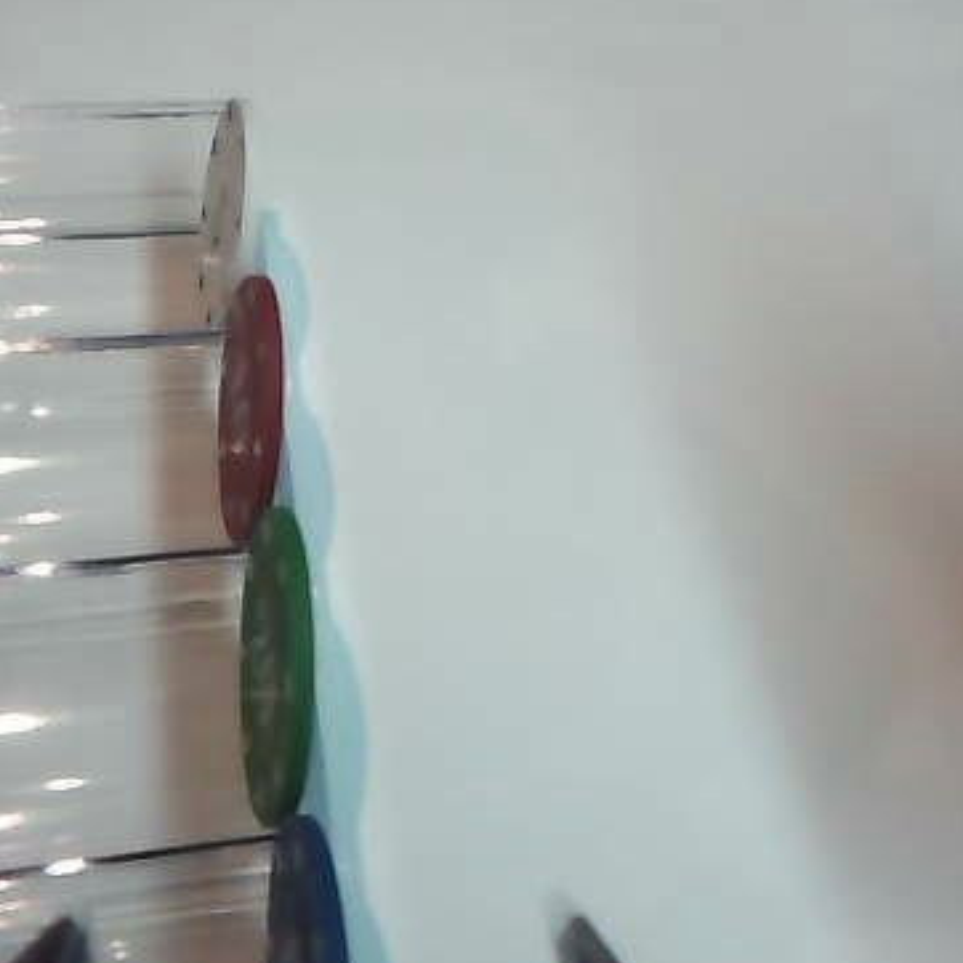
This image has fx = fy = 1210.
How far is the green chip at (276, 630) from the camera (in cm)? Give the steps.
True size ≈ 3.7 cm
Opposite edges: (276, 506), (276, 823)
Size in pixels = 823 - 506 = 317 px
Distance = focal length × true size / size in pixels = 1210 × 3.7 / 317 = 14.1 cm
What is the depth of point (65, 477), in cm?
18.5
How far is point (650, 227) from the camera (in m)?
0.236
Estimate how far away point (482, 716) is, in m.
0.170
